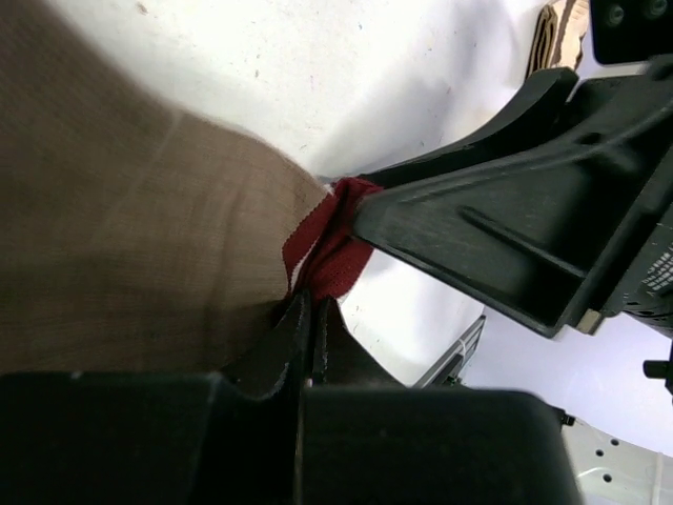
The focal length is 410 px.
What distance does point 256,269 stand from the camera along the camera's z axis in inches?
5.14

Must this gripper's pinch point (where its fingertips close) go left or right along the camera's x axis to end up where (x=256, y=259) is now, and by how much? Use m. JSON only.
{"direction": "left", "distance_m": 0.019}

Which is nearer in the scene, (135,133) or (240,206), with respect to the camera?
(135,133)

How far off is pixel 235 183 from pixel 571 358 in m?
0.755

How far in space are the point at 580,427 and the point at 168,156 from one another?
479 millimetres

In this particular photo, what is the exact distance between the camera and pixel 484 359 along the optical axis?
2.545 feet

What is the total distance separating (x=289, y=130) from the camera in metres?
0.128

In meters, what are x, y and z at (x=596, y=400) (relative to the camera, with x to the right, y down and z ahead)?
(0.441, 0.244, 0.685)

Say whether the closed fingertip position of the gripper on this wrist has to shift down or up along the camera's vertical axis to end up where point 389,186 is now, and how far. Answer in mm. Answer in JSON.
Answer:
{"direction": "up", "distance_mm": 44}

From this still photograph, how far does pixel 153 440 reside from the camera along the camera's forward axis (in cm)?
3.1

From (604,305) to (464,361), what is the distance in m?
0.573

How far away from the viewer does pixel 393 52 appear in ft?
0.552

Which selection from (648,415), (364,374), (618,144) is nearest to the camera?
(364,374)

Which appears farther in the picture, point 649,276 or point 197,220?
point 649,276

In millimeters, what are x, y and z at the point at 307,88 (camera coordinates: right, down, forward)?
(-9, -52, 129)

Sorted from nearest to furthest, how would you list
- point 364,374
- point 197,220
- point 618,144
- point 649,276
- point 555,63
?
1. point 364,374
2. point 197,220
3. point 618,144
4. point 649,276
5. point 555,63

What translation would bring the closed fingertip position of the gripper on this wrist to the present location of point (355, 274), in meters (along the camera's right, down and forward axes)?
(0.014, -0.011, 0.006)

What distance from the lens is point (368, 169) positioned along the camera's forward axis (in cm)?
18.3

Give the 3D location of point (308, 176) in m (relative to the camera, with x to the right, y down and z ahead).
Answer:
(-0.009, -0.027, 0.142)

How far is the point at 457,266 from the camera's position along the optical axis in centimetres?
13.9

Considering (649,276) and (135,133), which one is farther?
(649,276)

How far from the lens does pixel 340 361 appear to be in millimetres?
87

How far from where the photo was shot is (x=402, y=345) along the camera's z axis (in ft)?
1.085

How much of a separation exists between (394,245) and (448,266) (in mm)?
21

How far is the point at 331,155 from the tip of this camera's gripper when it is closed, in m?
0.055

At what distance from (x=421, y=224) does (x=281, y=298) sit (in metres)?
0.055
